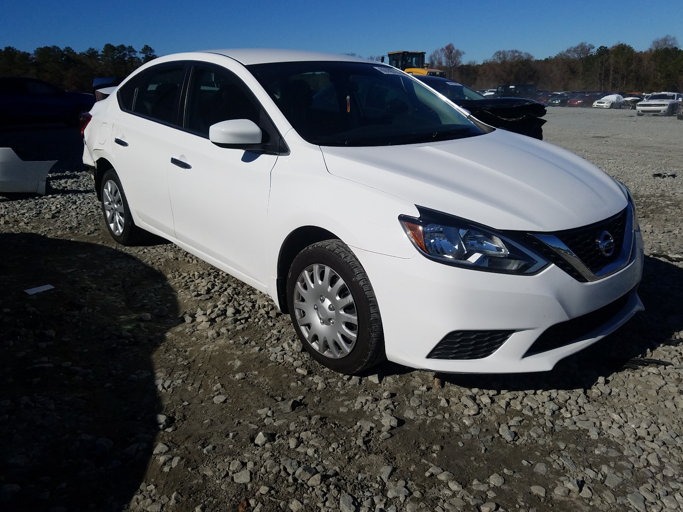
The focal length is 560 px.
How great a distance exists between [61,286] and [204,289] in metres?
1.13

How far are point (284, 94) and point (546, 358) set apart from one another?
86.6 inches

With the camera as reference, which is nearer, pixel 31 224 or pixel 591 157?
pixel 31 224

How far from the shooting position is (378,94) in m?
3.93

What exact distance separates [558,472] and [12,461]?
237 cm

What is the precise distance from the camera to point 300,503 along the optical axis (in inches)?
89.4

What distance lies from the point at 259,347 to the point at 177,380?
0.57 meters

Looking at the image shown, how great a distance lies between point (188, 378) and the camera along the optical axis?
3.20 m

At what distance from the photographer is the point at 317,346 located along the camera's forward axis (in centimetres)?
321

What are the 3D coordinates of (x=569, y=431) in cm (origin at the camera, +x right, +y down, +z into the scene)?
(111, 85, 272)

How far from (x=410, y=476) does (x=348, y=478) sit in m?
0.27

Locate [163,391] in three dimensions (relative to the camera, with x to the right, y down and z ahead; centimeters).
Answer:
(-97, 74, 306)

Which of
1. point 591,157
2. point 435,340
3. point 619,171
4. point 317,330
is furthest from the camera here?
point 591,157

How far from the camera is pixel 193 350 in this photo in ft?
11.5

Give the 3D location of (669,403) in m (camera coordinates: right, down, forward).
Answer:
(1.71, 0.77, 2.91)

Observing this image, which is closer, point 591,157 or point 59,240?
point 59,240

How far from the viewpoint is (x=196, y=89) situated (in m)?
4.05

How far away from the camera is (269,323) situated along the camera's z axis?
388cm

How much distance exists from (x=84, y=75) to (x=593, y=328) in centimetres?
3856

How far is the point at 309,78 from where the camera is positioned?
12.3ft

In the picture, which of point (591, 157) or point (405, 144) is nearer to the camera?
point (405, 144)

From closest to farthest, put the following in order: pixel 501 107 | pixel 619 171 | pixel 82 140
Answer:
1. pixel 501 107
2. pixel 619 171
3. pixel 82 140

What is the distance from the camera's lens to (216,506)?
2260mm
